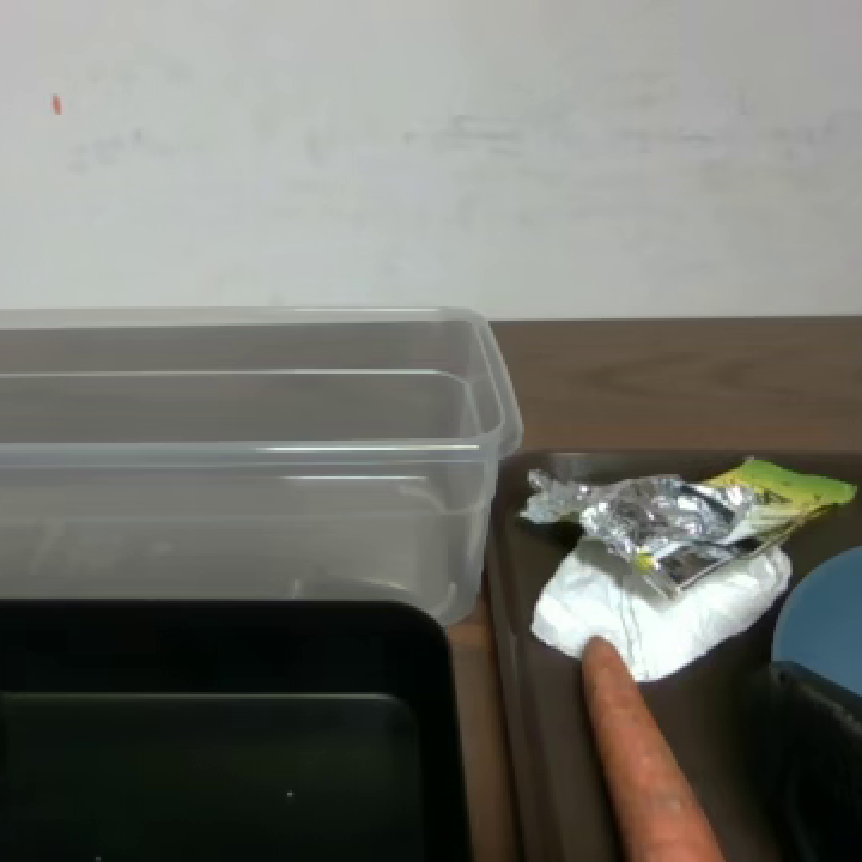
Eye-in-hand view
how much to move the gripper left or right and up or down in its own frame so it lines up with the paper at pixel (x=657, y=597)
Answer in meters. 0.115 m to the right; 0.129 m down.
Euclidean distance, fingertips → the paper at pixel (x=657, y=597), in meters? 0.253 m.
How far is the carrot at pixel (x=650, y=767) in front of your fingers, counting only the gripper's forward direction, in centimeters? 10.4 cm.
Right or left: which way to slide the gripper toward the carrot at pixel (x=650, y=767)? Right.
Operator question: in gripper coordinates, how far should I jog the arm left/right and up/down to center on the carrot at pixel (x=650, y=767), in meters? 0.088 m to the right; 0.133 m down.
